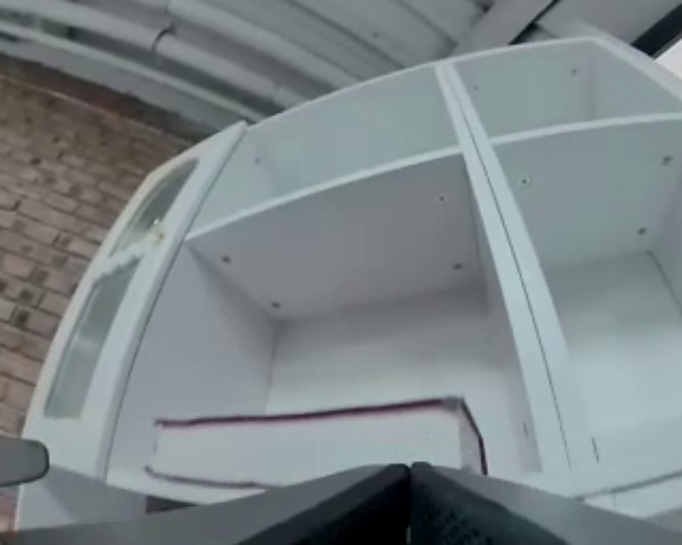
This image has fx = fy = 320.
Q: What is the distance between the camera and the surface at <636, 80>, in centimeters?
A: 33.3 cm
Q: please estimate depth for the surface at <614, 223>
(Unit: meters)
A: 0.368 m
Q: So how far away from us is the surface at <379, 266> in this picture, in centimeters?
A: 49.4 cm
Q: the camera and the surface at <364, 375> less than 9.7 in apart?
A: no
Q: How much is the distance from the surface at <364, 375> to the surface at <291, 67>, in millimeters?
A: 1163 mm
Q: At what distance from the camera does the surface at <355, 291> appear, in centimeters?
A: 55.1 cm
